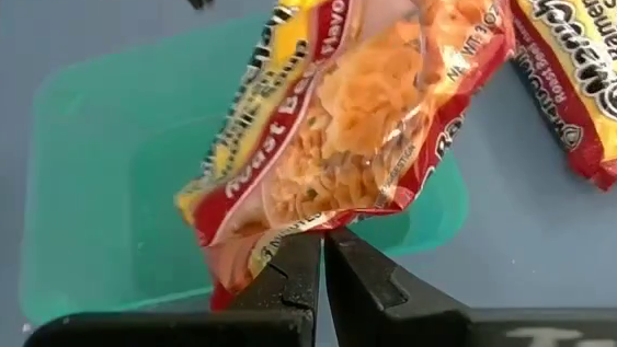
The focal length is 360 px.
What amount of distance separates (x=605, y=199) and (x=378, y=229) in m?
0.116

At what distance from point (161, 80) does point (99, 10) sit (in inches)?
3.88

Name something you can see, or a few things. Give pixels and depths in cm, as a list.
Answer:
- green tub (110, 203): 22.2 cm

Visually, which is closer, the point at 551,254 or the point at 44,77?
the point at 551,254

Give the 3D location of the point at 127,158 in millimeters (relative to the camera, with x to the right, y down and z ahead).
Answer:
(-120, -10, 232)

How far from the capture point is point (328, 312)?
0.188 metres

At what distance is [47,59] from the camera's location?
0.891 feet

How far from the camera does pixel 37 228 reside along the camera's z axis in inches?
8.77

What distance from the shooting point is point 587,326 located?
0.036 meters

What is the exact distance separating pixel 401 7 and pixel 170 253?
17.7 cm

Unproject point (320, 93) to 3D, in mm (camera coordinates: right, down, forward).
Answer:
(4, -24, 109)

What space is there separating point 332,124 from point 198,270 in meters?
0.138

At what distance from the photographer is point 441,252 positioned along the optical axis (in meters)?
0.189

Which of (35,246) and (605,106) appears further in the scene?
(35,246)

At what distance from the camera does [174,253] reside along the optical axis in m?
0.206

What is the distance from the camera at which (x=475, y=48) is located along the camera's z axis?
0.100 meters

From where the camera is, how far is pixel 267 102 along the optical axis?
11.9cm
